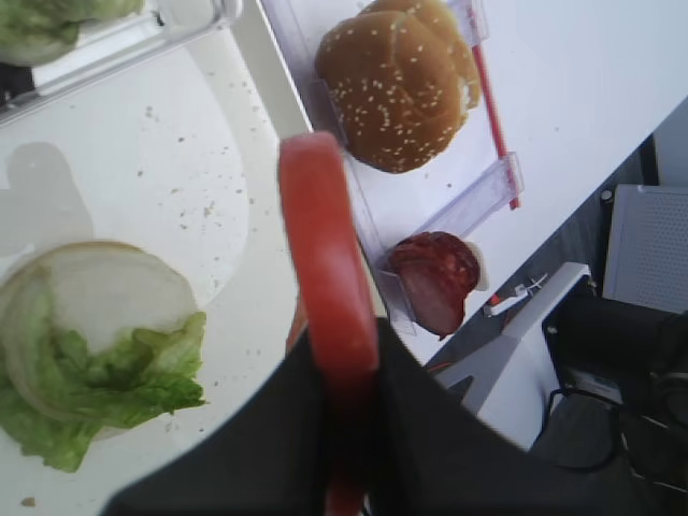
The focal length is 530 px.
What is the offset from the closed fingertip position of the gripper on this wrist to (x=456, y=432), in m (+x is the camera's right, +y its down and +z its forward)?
(0.014, -0.001, -0.050)

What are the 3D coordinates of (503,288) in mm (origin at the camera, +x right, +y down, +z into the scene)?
(146, 51, 486)

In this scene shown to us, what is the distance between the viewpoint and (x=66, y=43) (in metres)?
0.23

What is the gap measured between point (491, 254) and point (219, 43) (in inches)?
11.21

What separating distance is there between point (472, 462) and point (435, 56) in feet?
0.74

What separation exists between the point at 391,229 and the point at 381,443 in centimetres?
29.4

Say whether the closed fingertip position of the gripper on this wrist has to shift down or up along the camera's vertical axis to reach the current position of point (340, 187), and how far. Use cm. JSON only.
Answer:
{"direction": "up", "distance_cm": 3.6}

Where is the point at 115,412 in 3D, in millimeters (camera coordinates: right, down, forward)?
(-107, 84, 247)

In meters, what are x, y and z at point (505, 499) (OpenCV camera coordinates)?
(0.016, 0.027, 0.053)

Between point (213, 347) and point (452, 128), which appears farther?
point (213, 347)

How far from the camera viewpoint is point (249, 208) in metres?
0.30

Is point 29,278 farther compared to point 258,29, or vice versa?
point 258,29

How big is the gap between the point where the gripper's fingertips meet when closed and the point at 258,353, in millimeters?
211

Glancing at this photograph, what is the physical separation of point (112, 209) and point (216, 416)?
135mm

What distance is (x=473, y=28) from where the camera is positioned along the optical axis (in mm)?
395

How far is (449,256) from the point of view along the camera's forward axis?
0.33m

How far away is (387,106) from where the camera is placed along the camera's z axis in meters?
0.27

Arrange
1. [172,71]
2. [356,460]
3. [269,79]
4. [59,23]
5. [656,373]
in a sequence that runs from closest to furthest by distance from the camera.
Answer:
1. [356,460]
2. [59,23]
3. [172,71]
4. [269,79]
5. [656,373]

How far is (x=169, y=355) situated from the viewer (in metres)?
0.26

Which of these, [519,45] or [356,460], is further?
[519,45]

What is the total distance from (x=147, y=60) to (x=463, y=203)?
256 mm

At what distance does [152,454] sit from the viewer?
11.30 inches

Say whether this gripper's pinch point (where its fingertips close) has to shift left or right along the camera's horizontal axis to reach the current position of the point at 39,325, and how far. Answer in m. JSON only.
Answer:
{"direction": "left", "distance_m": 0.129}

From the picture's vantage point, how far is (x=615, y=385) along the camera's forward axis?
452mm

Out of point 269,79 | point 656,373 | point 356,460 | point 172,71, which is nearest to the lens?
point 356,460

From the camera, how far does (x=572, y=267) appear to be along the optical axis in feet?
1.66

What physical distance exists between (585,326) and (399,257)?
0.22 meters
